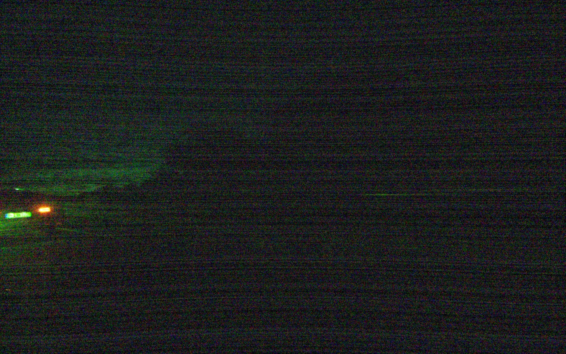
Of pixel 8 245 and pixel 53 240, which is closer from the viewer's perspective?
pixel 8 245

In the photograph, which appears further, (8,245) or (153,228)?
(153,228)

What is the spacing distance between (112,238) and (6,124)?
149 feet

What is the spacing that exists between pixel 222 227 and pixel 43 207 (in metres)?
4.00

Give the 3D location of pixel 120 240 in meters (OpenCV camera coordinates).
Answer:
(-4.50, 1.55, 7.97)

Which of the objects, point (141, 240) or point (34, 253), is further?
point (141, 240)

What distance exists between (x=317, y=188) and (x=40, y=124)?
35262 mm

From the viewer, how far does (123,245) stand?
7395mm

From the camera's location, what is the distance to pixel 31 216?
286 inches

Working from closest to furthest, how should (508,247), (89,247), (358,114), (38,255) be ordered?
(38,255) < (89,247) < (508,247) < (358,114)

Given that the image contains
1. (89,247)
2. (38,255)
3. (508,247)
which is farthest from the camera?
(508,247)

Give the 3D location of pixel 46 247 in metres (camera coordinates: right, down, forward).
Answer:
(-5.25, 1.39, 6.41)

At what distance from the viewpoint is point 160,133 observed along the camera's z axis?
2642 centimetres

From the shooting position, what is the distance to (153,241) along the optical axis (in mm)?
7851

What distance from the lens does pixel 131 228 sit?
10.3m

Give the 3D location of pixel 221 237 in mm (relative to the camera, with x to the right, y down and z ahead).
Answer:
(-1759, 1489, 8232)

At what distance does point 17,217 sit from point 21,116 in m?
37.3

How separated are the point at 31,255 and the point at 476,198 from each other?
117ft

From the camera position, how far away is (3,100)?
40.9 metres

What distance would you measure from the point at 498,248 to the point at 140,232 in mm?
10462

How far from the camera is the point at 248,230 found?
22.3 feet

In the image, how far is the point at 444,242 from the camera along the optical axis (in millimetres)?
8102

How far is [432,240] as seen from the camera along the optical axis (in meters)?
8.86
